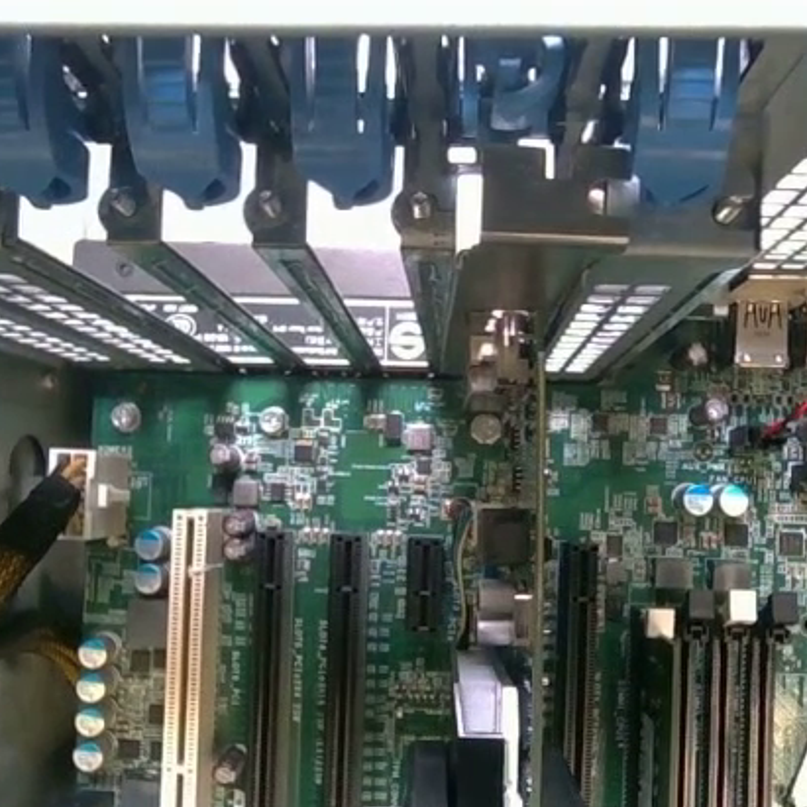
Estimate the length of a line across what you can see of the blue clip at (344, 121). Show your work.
Physical span ≈ 1.2 cm
Opposite edges: (293, 125), (389, 119)
Span in pixels = √((389 − 293)² + (125 − 119)²) = 96 px
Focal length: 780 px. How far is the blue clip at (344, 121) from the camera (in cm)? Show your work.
Depth = focal length × physical span / span in pixels = 780 × 1.2 / 96 = 9.8 cm
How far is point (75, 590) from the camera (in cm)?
21.5
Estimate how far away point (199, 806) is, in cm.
20.1
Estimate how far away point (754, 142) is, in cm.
10.3
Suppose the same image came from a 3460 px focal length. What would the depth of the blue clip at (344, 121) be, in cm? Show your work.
Depth = focal length × physical span / span in pixels = 3460 × 1.2 / 96 = 43.2 cm
